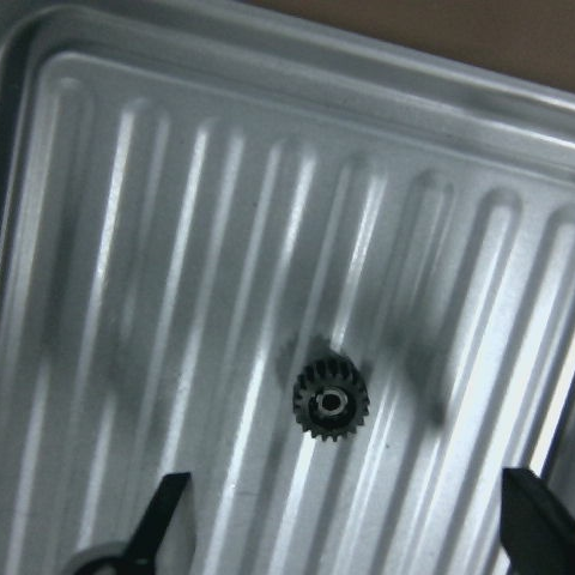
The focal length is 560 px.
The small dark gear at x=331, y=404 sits 25 mm from the gripper's fingertips.
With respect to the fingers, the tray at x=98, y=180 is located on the left.
